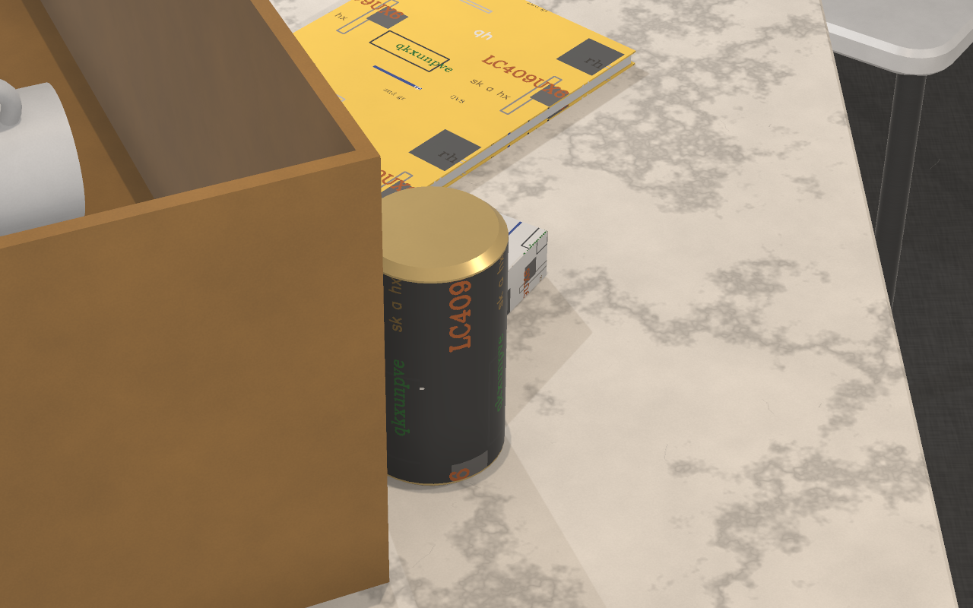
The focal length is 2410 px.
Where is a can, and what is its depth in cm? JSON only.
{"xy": [443, 334], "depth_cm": 101.0}
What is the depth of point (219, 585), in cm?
98.0
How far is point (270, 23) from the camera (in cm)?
95.6
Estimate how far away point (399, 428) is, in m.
1.046
